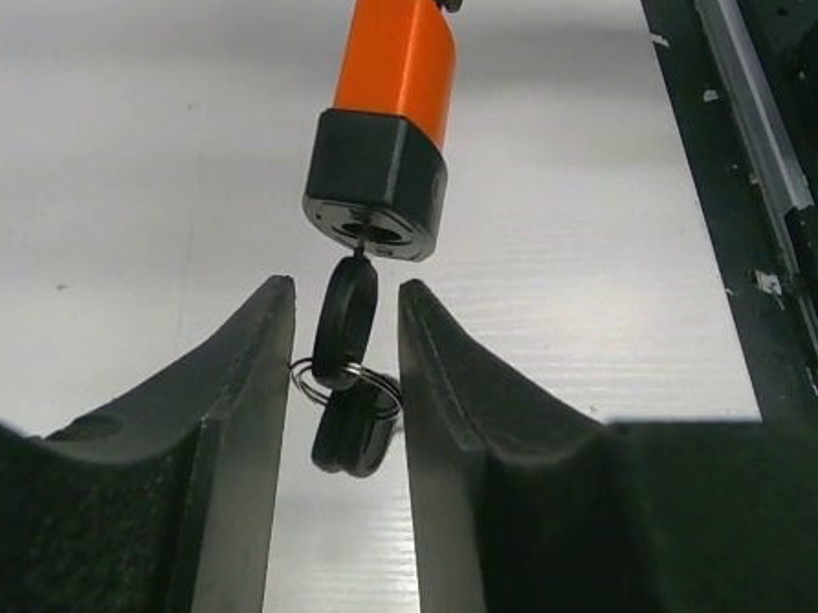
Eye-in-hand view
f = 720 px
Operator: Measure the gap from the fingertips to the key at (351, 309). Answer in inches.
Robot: 0.7
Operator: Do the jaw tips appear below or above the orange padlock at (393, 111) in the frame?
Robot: below
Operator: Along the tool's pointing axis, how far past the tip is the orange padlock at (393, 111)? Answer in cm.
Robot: 0.7
